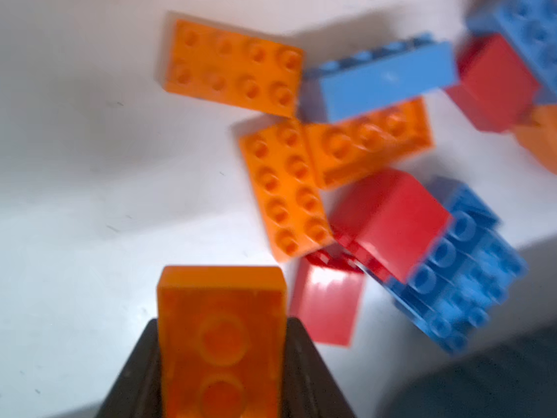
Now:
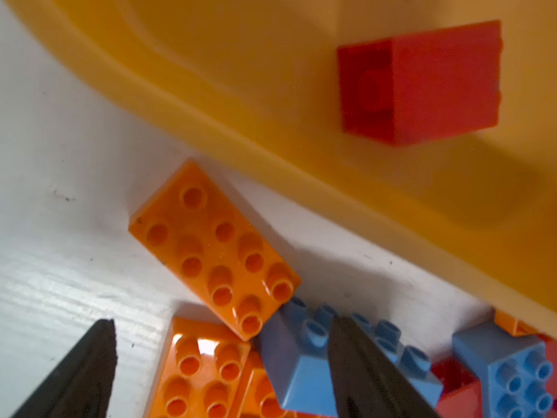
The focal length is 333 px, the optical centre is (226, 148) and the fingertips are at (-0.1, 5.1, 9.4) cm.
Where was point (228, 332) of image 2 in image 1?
[276, 118]
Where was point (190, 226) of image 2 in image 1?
[202, 58]
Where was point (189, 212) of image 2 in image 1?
[195, 50]
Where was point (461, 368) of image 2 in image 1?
[481, 38]
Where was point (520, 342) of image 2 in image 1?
out of view
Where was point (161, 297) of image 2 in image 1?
[220, 132]
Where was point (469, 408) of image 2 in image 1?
[502, 58]
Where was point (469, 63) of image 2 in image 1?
out of view
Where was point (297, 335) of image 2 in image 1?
[316, 76]
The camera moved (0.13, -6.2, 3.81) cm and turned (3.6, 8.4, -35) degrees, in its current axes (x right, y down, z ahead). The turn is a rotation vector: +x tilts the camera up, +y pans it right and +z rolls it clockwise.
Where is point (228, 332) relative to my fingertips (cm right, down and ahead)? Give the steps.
Same point in image 1: (276, 118)
Lens distortion: small, but non-square pixels can throw off triangulation
Depth ≈ 13.5 cm
Right of the camera ≈ 0.1 cm
Down from the camera ≈ 7.0 cm
From the fingertips = (right, down, depth) − fingertips = (0.1, 7.0, 13.5) − (-0.1, 5.1, 9.4) = (0.2, 1.9, 4.1) cm
Is that point where the fingertips would close? no
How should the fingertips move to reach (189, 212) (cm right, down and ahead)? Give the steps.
Same point in image 1: (195, 50)
Lens distortion: small
With the camera's turn undone = (195, 50) rotated by (-3.6, -8.4, 35) degrees = (205, 56)
Disparity in y = 56 − 212 = -156 px
Pixels from centre = 56 − 148 = -92 px
Depth = (focal length × move down − pixels from centre × move ahead) ÷ disparity = (333 × (-6.2) − (-92) × 3.81) ÷ (-156) = (-2064.6 − (-350.52)) ÷ (-156) = -1714.08 ÷ (-156) = 11.0 cm
Right of the camera = (x − centre x) × depth ÷ focal length = (189 − 226) × 11.0 ÷ 333 = -1.2 cm
Down from the camera = (y − centre y) × depth ÷ focal length = (212 − 148) × 11.0 ÷ 333 = 2.1 cm
From the fingertips = (right, down, depth) − fingertips = (-1.2, 2.1, 11.0) − (-0.1, 5.1, 9.4) = (-1.1, -3.0, 1.6) cm
Is that point where the fingertips would close? no
